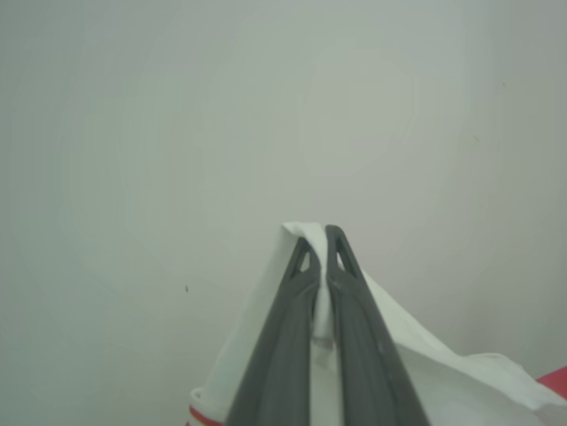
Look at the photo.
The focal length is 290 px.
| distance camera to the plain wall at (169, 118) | 33 centimetres |
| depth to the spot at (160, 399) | 38 centimetres |
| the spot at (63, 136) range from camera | 30 centimetres |
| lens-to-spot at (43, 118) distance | 29 centimetres |
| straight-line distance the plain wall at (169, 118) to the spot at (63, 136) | 10 centimetres |
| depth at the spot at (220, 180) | 36 centimetres |
